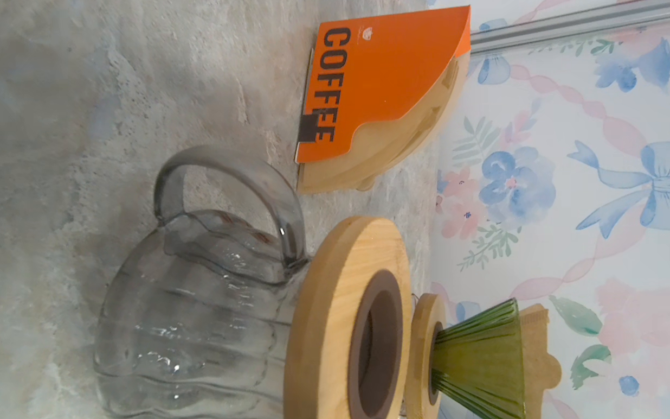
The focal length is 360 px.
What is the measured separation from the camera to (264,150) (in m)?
0.25

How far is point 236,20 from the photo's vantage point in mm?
227

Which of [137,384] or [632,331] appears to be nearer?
[137,384]

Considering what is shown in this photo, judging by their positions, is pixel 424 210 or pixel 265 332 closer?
pixel 265 332

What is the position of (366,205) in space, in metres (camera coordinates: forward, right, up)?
(0.420, 0.034, 0.002)

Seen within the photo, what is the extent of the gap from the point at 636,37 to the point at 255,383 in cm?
89.1

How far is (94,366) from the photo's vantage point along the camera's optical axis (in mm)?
136

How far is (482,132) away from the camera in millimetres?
802

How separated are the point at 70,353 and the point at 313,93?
22.6cm

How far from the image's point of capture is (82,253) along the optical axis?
5.69 inches

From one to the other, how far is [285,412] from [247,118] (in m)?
0.18

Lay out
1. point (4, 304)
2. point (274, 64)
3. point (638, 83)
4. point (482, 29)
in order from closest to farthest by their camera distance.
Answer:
1. point (4, 304)
2. point (274, 64)
3. point (638, 83)
4. point (482, 29)

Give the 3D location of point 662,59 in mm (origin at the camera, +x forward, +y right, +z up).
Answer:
(684, 577, 245)

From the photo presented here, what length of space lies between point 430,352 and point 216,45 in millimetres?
240

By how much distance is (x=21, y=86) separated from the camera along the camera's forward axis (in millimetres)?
127

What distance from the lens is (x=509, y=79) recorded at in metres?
0.79

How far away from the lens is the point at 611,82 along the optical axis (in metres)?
0.71

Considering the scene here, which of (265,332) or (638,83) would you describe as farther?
(638,83)

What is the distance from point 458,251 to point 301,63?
60.6 centimetres

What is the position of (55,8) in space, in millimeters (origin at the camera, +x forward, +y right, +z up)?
(137, -106, 71)

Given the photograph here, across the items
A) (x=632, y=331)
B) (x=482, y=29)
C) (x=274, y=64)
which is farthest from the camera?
(x=482, y=29)

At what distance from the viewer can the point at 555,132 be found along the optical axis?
0.74 m
